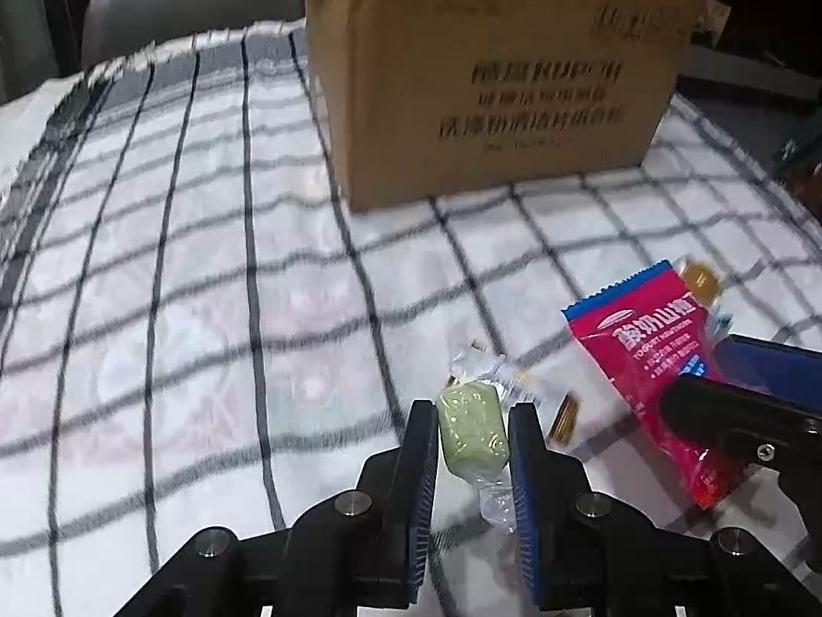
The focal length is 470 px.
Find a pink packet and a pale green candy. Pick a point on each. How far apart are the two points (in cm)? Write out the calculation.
Pink packet: pixel (645, 327), depth ≈ 14.2 cm
Pale green candy: pixel (471, 417), depth ≈ 11.8 cm
Difference across the image ≈ 5.9 cm
Depth difference = 14.2 - 11.8 = 2.4 cm
Total distance = sqrt(difference across the image^2 + depth difference^2) = sqrt(5.9^2 + 2.4^2) = 6.4 cm
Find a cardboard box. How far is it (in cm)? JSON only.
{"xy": [476, 59], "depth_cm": 22.1}
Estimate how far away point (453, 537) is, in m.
0.164
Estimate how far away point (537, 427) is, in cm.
10.7
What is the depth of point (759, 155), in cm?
210.0
